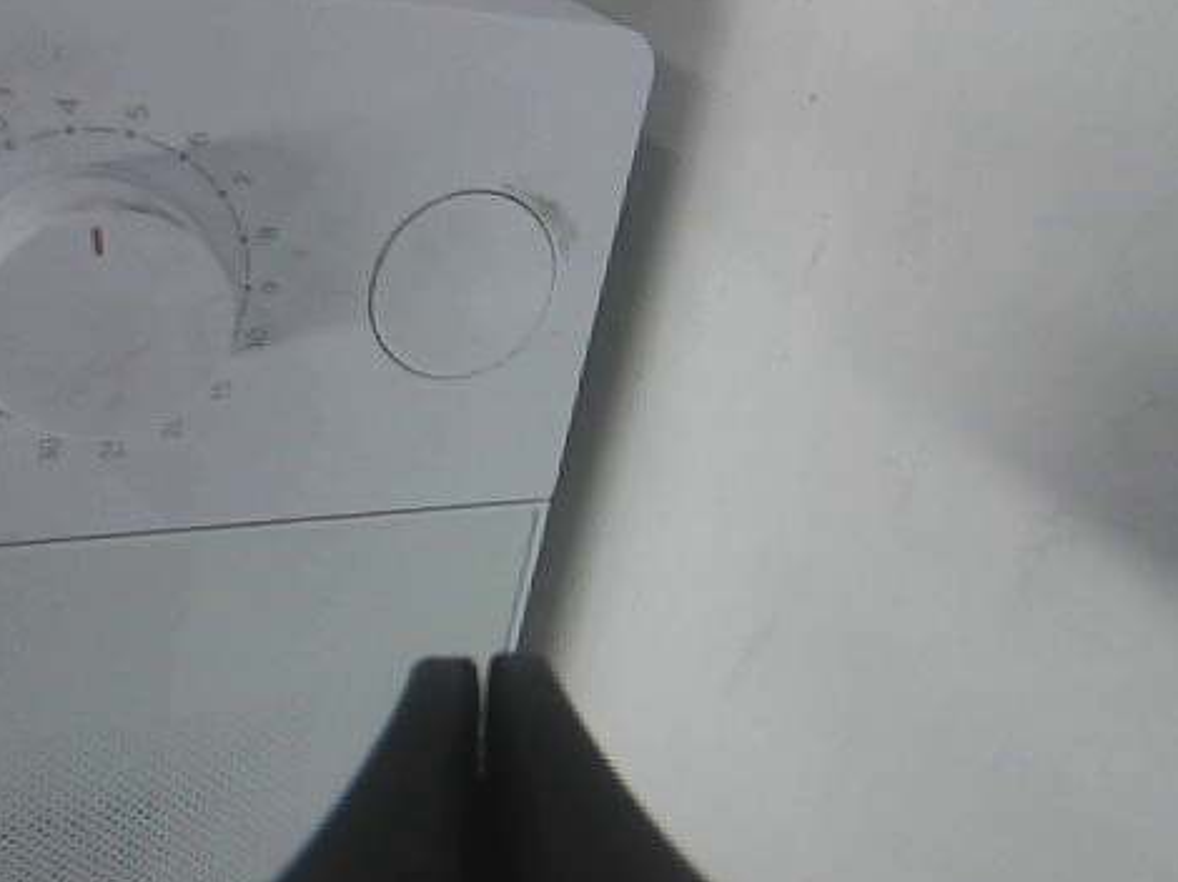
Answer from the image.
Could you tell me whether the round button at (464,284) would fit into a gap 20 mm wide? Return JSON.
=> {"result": false}
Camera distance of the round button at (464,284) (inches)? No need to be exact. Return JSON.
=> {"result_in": 9}
